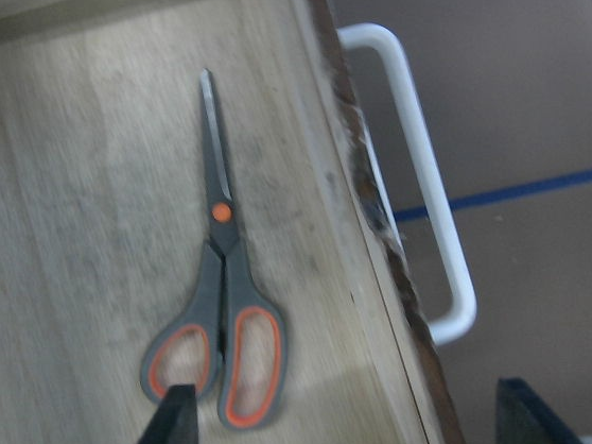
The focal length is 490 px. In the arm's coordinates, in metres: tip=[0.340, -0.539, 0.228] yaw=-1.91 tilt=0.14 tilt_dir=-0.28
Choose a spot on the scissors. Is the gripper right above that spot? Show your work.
Scissors: pixel (227, 296)
Spot straight below the gripper: (332, 322)
Error right in the picture ≈ -0.056 m
Error up in the picture ≈ 0.017 m
Picture right, in the arm's axes = (cos(yaw), sin(yaw)) = (cos(-1.91), sin(-1.91)) = (-0.333, -0.943)
Picture up, in the arm's axes = (-sin(yaw), cos(yaw)) = (0.943, -0.333)
Move = error right × picture right + error up × picture up = -0.056 × (-0.333, -0.943) + 0.017 × (0.943, -0.333) = (0.035, 0.047) m
Target = tip + move = (0.340, -0.539) + (0.035, 0.047) = (0.375, -0.492) m
Length of the move = √(0.035² + 0.047²) = 0.059 m
Lined up (within 0.02 m)? 0.059 ≥ 0.02, so no
